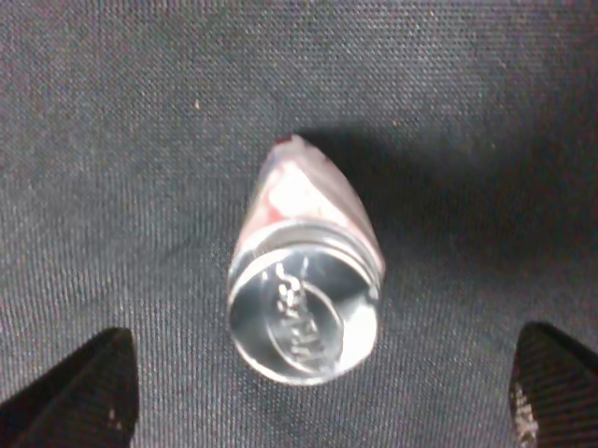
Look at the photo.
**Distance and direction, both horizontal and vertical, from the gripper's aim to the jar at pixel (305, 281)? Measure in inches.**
left by 0.1 inches, up by 0.9 inches

